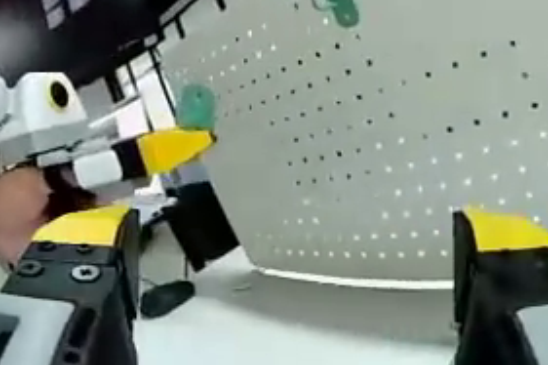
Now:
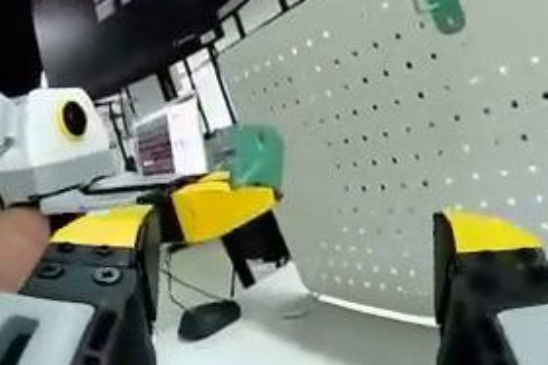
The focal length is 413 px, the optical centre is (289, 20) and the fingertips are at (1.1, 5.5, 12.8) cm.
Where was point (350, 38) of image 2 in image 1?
[281, 34]
